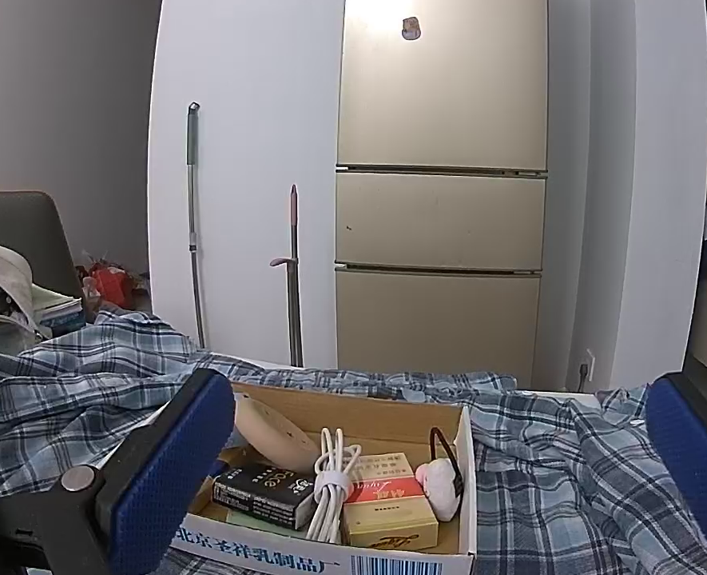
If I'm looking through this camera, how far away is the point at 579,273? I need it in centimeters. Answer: about 162.8 centimeters
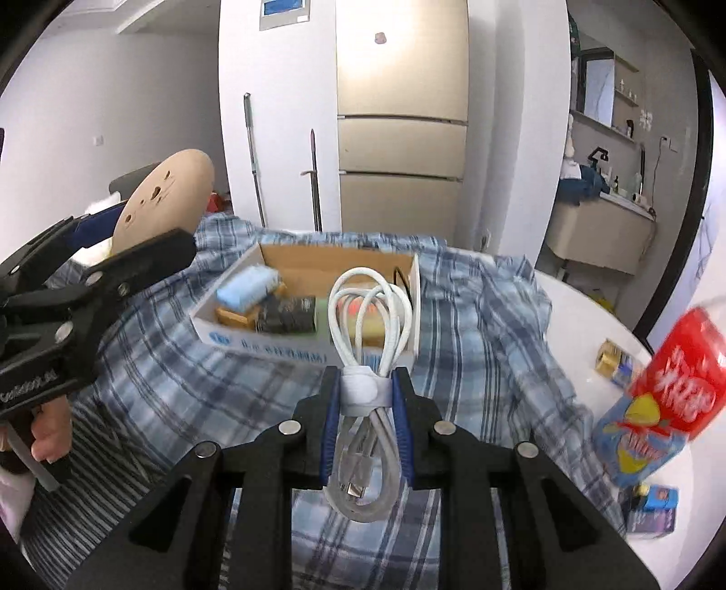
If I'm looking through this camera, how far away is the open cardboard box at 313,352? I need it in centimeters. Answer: about 25.2 centimeters
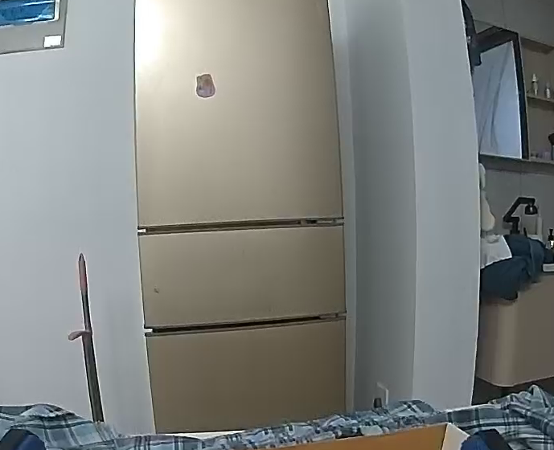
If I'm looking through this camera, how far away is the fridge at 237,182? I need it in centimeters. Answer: about 121.5 centimeters
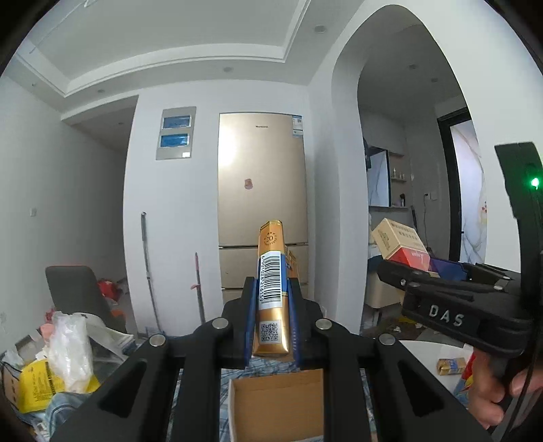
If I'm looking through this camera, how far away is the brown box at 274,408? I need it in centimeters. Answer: about 30.4 centimeters
